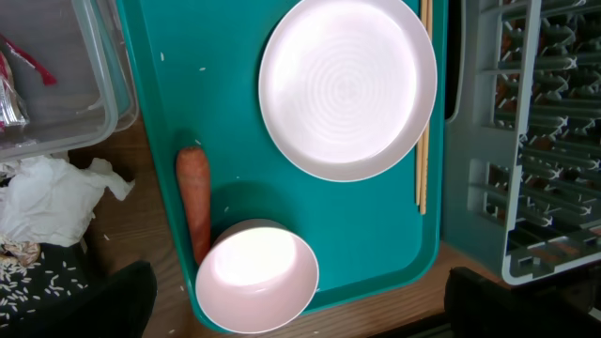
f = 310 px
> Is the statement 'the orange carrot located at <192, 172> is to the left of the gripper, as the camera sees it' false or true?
true
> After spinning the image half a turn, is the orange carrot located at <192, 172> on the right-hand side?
yes
